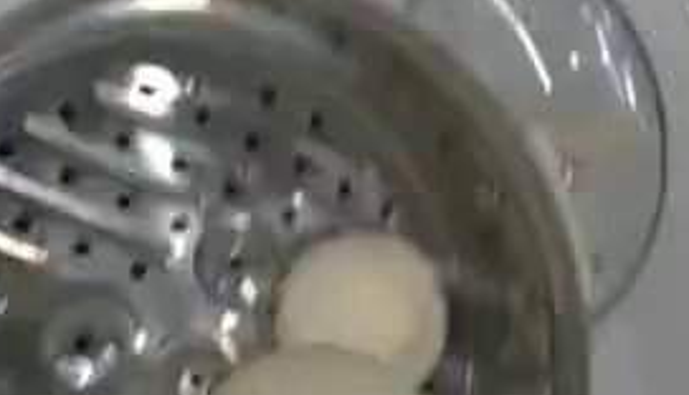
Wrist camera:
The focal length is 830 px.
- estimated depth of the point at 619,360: 65.5 centimetres
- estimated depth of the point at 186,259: 33.6 centimetres
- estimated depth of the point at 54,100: 31.2 centimetres
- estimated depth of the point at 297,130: 36.6 centimetres
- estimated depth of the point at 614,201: 65.1 centimetres
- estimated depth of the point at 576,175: 62.6 centimetres
